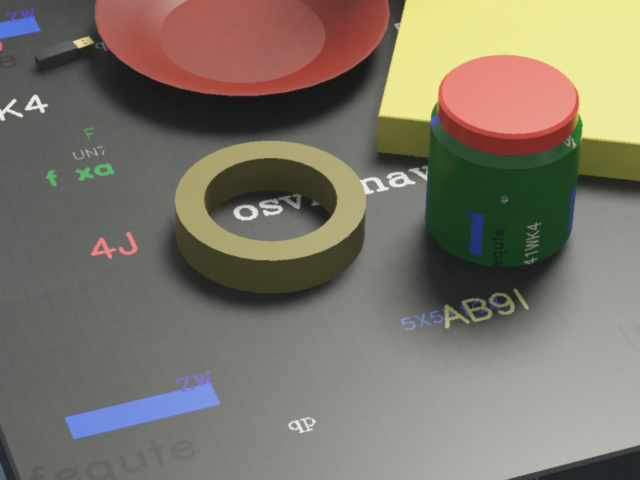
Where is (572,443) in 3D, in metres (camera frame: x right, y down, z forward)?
(0.131, 0.106, 1.212)

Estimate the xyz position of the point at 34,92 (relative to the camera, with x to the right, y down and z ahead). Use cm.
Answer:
(-17.7, -9.1, 144.2)

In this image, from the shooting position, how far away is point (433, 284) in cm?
130.8

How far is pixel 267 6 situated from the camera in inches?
59.52

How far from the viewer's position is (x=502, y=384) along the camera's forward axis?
1.246m

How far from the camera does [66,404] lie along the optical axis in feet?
4.030

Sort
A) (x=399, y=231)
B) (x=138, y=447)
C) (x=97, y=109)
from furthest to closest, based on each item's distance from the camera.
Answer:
(x=97, y=109) → (x=399, y=231) → (x=138, y=447)

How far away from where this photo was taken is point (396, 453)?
120.4 cm

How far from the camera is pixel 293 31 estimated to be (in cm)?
149.0

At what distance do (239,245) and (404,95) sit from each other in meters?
0.167

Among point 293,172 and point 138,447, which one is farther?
point 293,172

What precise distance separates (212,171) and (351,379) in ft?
0.557

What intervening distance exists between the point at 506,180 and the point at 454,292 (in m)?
0.074

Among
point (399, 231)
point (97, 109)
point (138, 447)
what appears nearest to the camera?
point (138, 447)

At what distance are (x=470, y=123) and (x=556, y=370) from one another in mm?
141

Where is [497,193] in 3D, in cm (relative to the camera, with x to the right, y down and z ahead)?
(9.7, -2.5, 127.8)

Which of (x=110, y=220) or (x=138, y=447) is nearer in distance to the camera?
(x=138, y=447)

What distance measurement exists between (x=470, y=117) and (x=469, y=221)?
2.48 inches

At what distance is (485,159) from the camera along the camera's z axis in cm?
126.9

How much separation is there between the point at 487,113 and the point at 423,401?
16.3 centimetres

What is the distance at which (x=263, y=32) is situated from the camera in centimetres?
148.9

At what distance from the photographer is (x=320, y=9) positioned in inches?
59.34
